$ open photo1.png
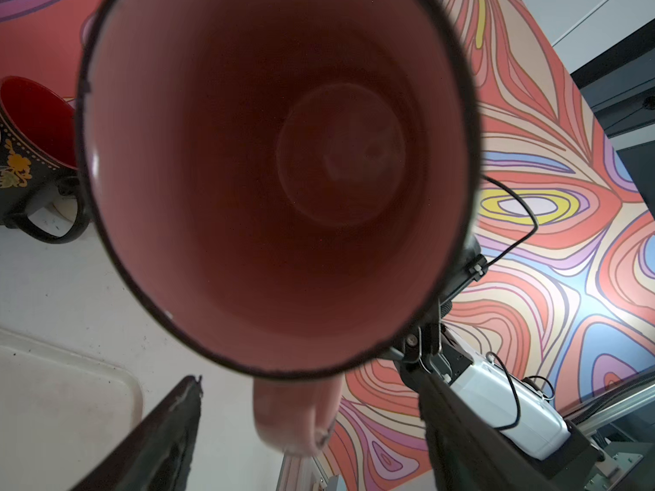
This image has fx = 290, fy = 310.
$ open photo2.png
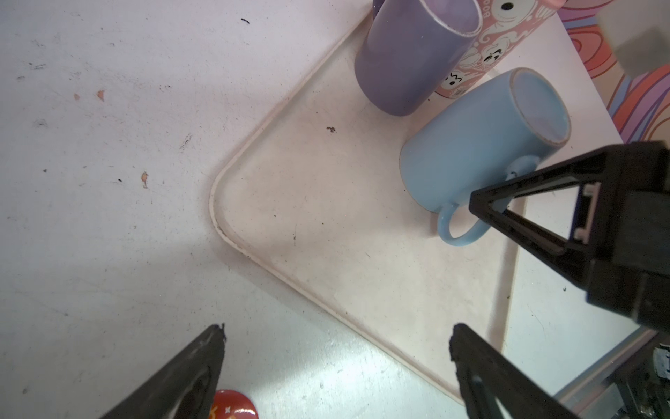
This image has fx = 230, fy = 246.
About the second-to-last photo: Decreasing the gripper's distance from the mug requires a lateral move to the left.
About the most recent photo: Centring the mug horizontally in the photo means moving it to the left.
